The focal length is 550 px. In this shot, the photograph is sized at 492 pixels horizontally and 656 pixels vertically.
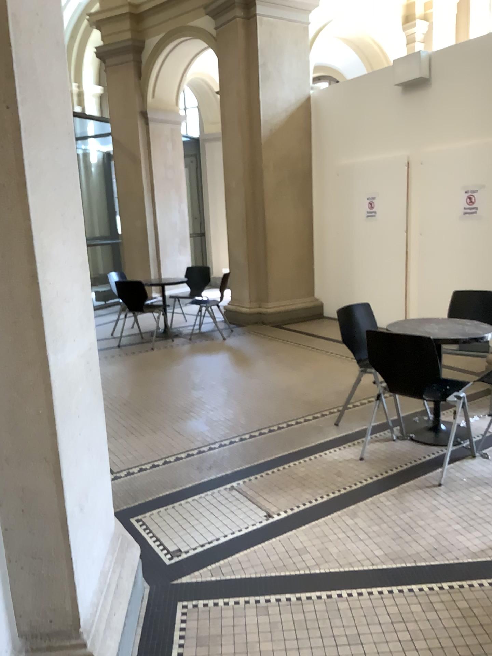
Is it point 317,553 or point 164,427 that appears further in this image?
point 164,427

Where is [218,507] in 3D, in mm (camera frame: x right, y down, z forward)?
(-151, 935, 2832)

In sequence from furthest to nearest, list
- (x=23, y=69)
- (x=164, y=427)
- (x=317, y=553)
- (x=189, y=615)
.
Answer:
(x=164, y=427)
(x=317, y=553)
(x=189, y=615)
(x=23, y=69)

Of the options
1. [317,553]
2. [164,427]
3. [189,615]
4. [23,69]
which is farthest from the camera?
[164,427]

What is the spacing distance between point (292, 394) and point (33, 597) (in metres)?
3.09

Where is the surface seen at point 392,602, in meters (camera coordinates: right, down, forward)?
(0.55, 1.05, 2.09)

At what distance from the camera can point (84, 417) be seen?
1.82 meters

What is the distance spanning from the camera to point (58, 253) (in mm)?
1633

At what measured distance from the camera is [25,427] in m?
1.50

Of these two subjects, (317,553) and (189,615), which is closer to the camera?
(189,615)

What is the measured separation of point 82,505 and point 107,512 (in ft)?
1.06

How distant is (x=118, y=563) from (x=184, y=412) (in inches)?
89.2

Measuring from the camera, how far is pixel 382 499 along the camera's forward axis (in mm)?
2828

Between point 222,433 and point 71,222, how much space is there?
2348 mm

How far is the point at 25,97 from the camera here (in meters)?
1.40

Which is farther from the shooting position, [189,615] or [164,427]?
[164,427]

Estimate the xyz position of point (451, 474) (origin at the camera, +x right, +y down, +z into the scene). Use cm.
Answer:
(114, 83, 308)

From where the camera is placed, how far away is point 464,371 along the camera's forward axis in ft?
10.9

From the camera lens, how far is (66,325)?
5.46 feet

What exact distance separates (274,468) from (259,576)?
994 mm

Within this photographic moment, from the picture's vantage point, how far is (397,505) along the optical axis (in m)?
2.77

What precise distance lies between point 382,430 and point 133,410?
1.94m

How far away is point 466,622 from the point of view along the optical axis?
77.5 inches
